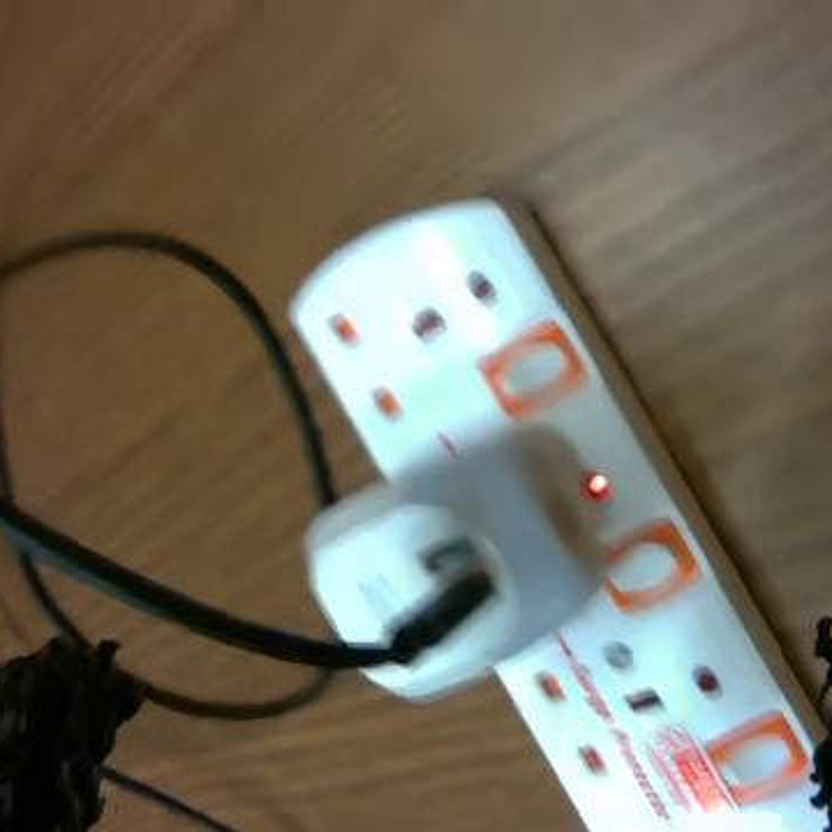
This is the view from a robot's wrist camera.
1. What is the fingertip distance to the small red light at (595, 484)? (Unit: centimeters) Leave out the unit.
9.0
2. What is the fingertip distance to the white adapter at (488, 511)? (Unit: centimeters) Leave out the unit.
6.2
